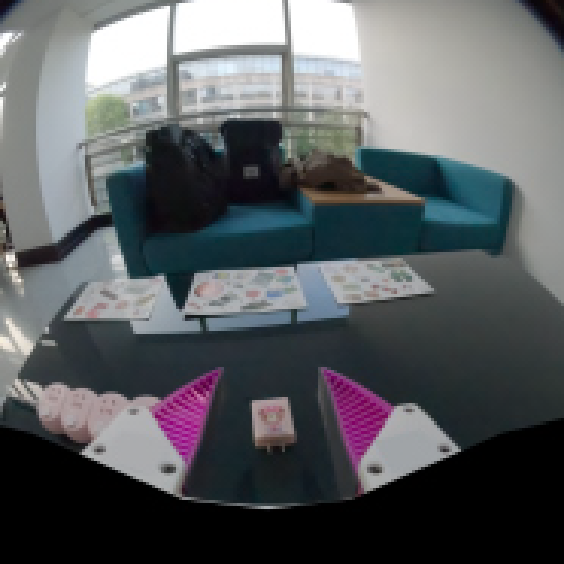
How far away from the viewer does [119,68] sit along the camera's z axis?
1810 millimetres

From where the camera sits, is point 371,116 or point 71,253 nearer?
point 71,253

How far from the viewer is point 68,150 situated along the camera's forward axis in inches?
71.99

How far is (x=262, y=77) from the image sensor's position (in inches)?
87.65

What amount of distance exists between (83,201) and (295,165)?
8.856 ft

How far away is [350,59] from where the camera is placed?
211.9 cm

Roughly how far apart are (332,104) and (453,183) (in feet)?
5.975

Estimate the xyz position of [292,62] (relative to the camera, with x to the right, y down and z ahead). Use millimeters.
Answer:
(157, -2367, 2123)

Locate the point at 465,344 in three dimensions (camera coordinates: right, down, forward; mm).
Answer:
(293, 102, 337)

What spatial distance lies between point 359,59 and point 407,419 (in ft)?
11.112

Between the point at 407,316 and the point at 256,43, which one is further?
the point at 256,43

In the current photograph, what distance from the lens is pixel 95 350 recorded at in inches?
13.31

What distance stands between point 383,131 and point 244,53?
1737 millimetres

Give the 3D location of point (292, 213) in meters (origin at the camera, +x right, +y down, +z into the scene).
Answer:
(0.043, -0.264, 1.006)

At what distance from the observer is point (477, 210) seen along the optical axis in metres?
1.119

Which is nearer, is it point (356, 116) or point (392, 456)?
point (392, 456)

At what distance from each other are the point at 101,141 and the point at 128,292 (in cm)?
295.0

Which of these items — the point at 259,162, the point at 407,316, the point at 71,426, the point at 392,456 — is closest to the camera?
the point at 392,456

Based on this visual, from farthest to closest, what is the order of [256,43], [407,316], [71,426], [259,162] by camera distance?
[256,43] → [259,162] → [407,316] → [71,426]

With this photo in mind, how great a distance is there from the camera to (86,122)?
6.676 ft

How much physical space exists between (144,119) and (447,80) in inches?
116.26

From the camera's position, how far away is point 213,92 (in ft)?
7.382

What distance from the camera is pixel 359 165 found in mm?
1387
